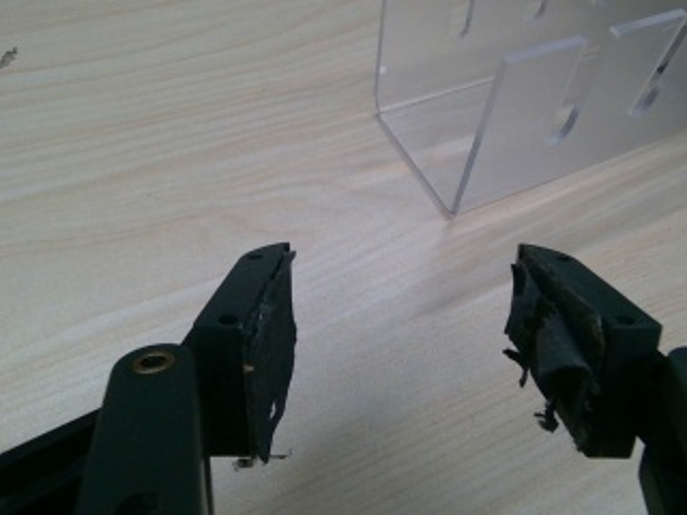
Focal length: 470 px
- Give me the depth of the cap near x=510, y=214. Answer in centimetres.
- Not in this picture.
- Find the rack. Give the pixel, then the depth in centimetres.
- x=533, y=119, 14.7 cm
- I want the one farther from the camera, the spot at x=647, y=423 or the spot at x=589, y=146.
- The spot at x=589, y=146.
- How far would I have to move to get from the spot at x=604, y=138 to the spot at x=97, y=134 in a straight line (centimetres)?
- 21.1 cm.
